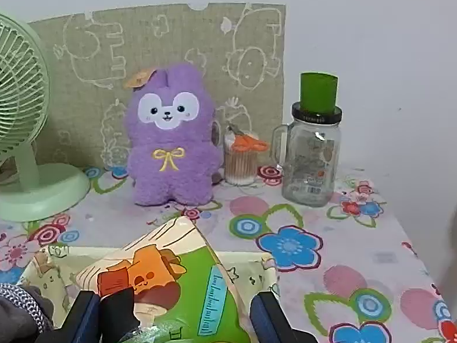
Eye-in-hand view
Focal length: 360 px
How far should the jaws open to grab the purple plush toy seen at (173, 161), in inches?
about 4.7 in

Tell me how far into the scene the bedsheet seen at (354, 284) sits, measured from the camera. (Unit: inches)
about 14.2 in

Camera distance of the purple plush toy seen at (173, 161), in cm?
about 49.9 cm

